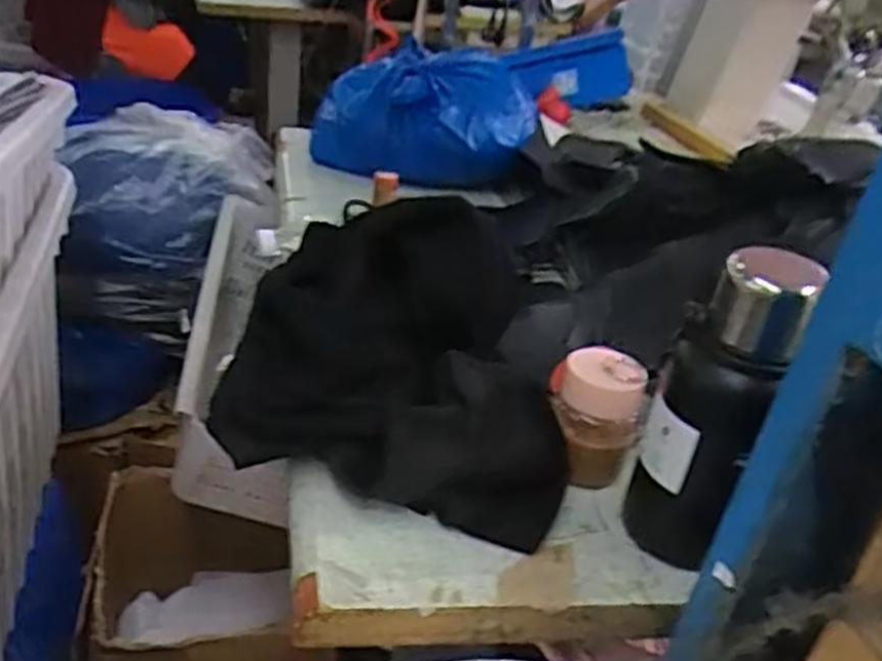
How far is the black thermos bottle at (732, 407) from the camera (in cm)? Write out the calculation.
Opposite edges: (780, 248), (645, 552)
True size ≈ 24.8 cm
Size in the image = √((780 − 645)² + (552 − 248)²) = 333 px
Focal length ≈ 820 px
Distance from the camera = focal length × true size ÷ size in the image = 820 × 24.8 ÷ 333 = 61.1 cm
